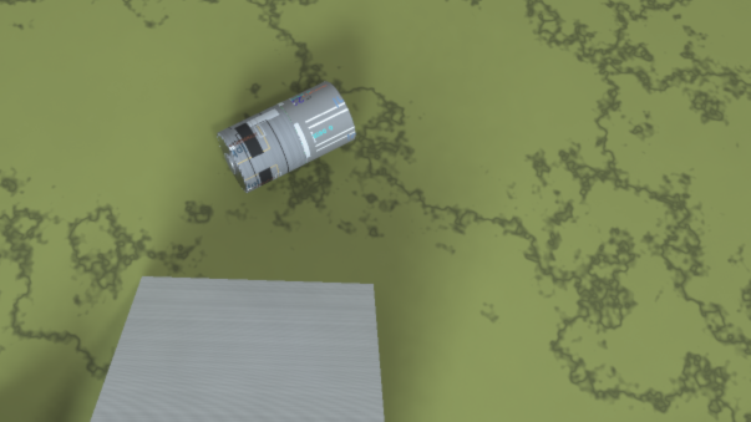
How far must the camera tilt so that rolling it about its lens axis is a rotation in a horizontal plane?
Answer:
21 degrees
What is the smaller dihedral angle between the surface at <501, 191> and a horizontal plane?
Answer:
0 degrees
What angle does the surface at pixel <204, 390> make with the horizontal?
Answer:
42 degrees
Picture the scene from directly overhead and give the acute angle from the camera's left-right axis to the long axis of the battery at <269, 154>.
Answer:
31 degrees
